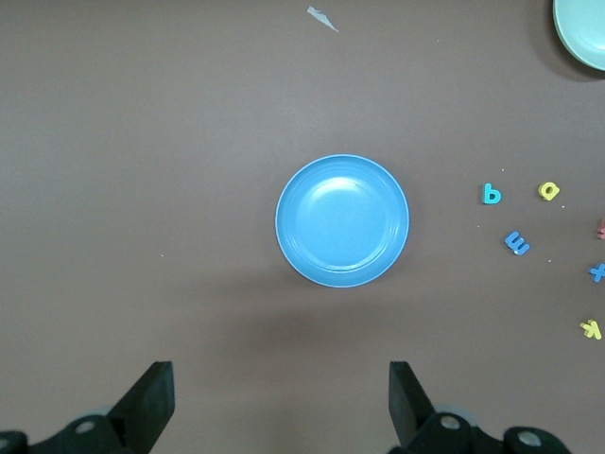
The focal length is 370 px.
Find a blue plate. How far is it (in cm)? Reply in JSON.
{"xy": [342, 219], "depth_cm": 55.7}
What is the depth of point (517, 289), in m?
0.58
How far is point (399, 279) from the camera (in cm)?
57.6
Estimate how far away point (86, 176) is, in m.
0.55
